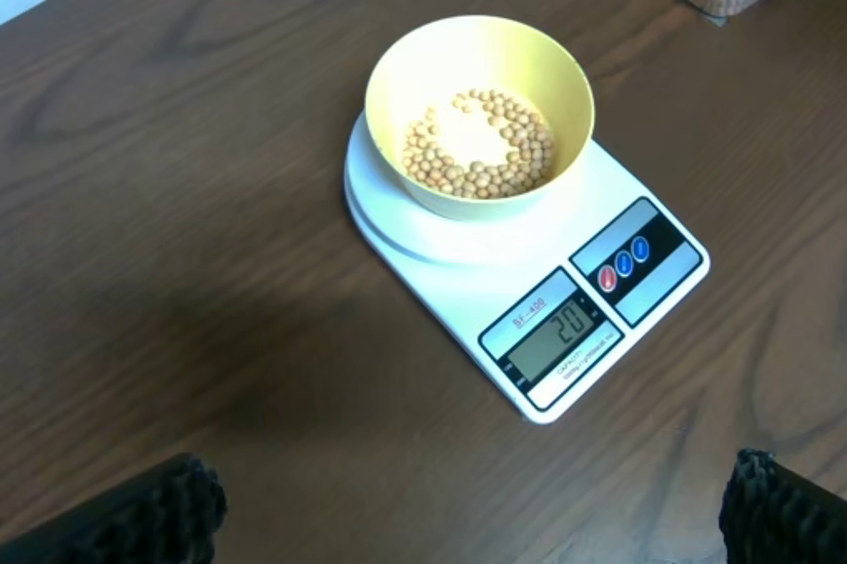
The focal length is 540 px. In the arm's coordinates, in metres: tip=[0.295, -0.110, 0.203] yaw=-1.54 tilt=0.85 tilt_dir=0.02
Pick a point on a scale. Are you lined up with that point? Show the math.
Scale: at (548, 285)
Going straight down, the gripper lands at: (467, 511)
Gap right in the image ≈ 0.045 m
Gap up in the image ≈ 0.121 m
Image right, in the arm's axes = (cos(yaw), sin(yaw)) = (cos(-1.54), sin(-1.54)) = (0.031, -1.000)
Image up, in the arm's axes = (-sin(yaw), cos(yaw)) = (1.000, 0.031)
Move = gap right × image right + gap up × image up = 0.045 × (0.031, -1.000) + 0.121 × (1.000, 0.031) = (0.122, -0.041) m
Target = tip + move = (0.295, -0.110) + (0.122, -0.041) = (0.417, -0.151) m
Distance to move = √(0.122² + (-0.041)²) = 0.129 m
Lined up (within 0.02 m)? 0.129 ≥ 0.02, so no
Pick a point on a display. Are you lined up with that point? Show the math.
Display: at (563, 330)
Going straight down, the gripper lands at: (467, 511)
Gap right in the image ≈ 0.052 m
Gap up in the image ≈ 0.095 m
Image right, in the arm's axes = (cos(yaw), sin(yaw)) = (cos(-1.54), sin(-1.54)) = (0.031, -1.000)
Image up, in the arm's axes = (-sin(yaw), cos(yaw)) = (1.000, 0.031)
Move = gap right × image right + gap up × image up = 0.052 × (0.031, -1.000) + 0.095 × (1.000, 0.031) = (0.097, -0.049) m
Target = tip + move = (0.295, -0.110) + (0.097, -0.049) = (0.392, -0.159) m
Distance to move = √(0.097² + (-0.049)²) = 0.109 m
Lined up (within 0.02 m)? 0.109 ≥ 0.02, so no
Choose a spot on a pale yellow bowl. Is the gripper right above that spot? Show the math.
Pale yellow bowl: at (466, 52)
Going straight down, the gripper lands at: (467, 511)
Gap right in the image ≈ -0.004 m
Gap up in the image ≈ 0.246 m
Image right, in the arm's axes = (cos(yaw), sin(yaw)) = (cos(-1.54), sin(-1.54)) = (0.031, -1.000)
Image up, in the arm's axes = (-sin(yaw), cos(yaw)) = (1.000, 0.031)
Move = gap right × image right + gap up × image up = -0.004 × (0.031, -1.000) + 0.246 × (1.000, 0.031) = (0.246, 0.012) m
Target = tip + move = (0.295, -0.110) + (0.246, 0.012) = (0.541, -0.098) m
Distance to move = √(0.246² + 0.012²) = 0.246 m
Lined up (within 0.02 m)? 0.246 ≥ 0.02, so no
